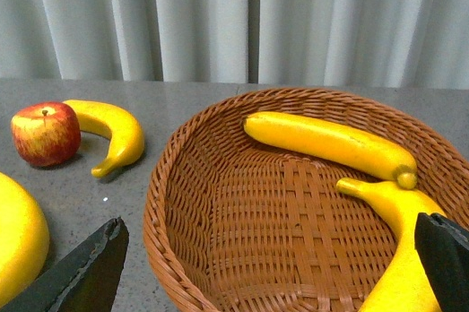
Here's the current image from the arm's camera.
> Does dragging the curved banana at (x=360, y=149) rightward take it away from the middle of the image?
yes
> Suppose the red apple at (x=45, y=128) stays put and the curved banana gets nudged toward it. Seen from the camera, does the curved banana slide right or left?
left
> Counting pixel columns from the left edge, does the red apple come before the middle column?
yes
